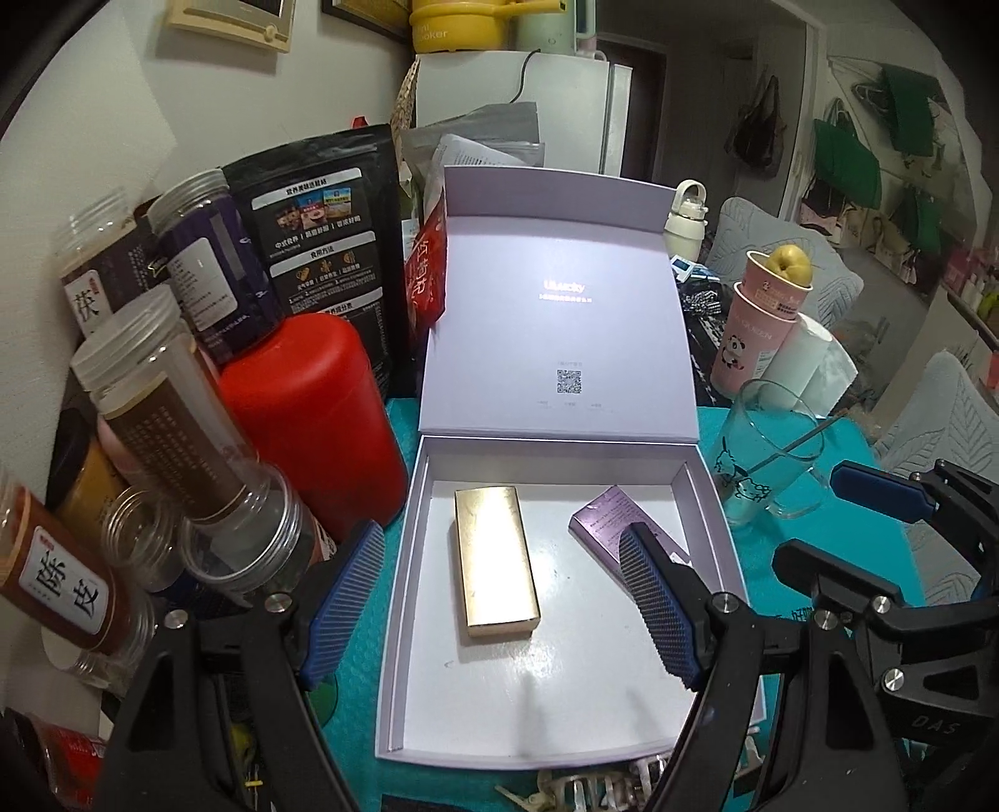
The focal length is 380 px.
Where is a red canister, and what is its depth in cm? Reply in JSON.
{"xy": [303, 396], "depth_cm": 18.6}
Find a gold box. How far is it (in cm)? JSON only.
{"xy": [497, 582], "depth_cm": 22.0}
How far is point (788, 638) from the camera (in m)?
0.058
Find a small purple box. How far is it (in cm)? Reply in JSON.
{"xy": [598, 523], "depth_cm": 27.6}
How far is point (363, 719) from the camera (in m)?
0.182
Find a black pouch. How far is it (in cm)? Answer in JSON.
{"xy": [317, 204], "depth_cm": 22.8}
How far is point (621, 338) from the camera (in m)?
0.302
